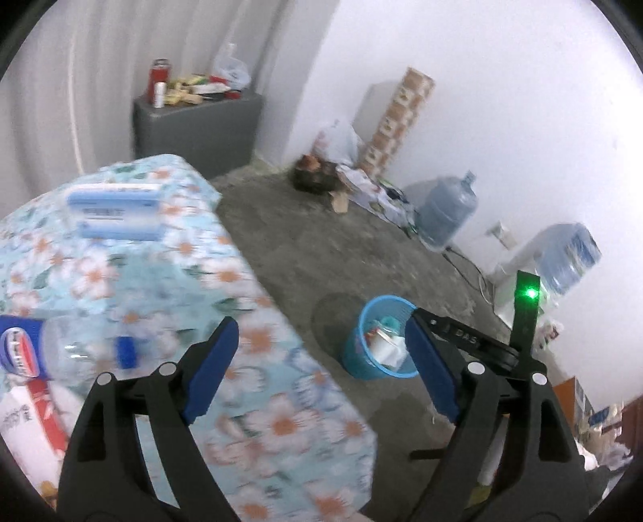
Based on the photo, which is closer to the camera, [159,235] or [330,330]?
[159,235]

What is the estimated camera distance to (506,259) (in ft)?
4.057

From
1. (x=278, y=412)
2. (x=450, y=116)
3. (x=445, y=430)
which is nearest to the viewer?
(x=278, y=412)

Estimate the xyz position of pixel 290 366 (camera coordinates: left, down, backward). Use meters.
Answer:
(0.034, 0.115, -0.241)

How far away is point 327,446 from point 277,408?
0.216ft

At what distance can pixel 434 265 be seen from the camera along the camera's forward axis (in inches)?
49.02

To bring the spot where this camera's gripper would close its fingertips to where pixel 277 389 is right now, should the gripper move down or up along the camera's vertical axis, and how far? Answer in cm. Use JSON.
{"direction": "down", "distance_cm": 9.8}

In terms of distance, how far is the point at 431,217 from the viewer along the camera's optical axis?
1265 mm

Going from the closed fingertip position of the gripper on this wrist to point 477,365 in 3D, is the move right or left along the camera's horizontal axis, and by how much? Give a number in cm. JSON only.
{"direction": "right", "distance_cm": 5.6}

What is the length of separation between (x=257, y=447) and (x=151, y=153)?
96.9 cm

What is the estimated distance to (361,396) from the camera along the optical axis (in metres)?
0.706

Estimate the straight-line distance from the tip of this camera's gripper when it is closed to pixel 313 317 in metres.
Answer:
0.727

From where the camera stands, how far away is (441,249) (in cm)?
134.2

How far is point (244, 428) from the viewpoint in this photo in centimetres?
18.2

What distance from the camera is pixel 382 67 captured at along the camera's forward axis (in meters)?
1.154

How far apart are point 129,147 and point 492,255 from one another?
2042mm

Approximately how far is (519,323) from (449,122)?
52.56 inches

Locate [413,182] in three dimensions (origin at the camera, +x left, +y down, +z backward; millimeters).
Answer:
(-557, -462, -1416)

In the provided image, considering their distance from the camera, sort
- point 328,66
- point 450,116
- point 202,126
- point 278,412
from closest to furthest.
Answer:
point 278,412, point 202,126, point 328,66, point 450,116

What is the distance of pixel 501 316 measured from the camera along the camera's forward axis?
1.172 m

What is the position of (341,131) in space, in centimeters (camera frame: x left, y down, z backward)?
(-10.4, -71.5, -129.1)

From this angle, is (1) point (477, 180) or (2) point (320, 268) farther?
(1) point (477, 180)

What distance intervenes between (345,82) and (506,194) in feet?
3.565

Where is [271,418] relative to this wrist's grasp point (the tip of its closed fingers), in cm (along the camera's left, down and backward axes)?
(4.9, 12.1, -6.8)

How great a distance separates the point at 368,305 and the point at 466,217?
2.936ft

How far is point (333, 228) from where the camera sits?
1148 millimetres

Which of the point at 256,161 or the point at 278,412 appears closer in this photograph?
the point at 278,412
